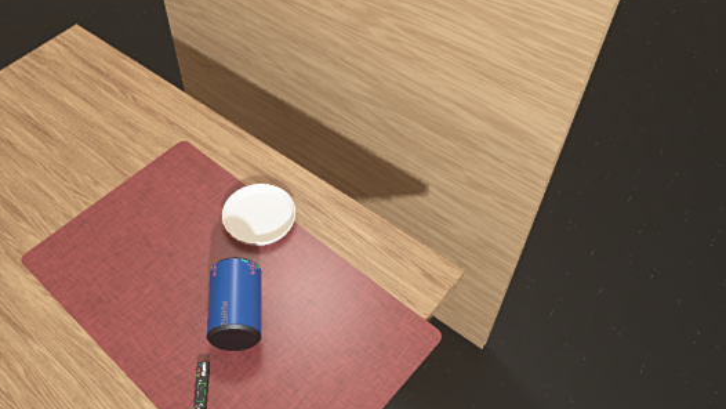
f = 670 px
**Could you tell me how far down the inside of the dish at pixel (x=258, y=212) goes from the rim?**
Around 1.5 centimeters

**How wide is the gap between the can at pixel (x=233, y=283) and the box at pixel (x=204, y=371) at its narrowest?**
Around 2.0 centimeters

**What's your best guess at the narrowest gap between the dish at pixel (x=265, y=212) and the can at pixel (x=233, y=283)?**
Around 5.7 centimeters

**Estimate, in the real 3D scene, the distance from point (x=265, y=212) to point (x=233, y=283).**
Around 19.0 centimeters

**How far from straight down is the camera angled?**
Around 37 deg

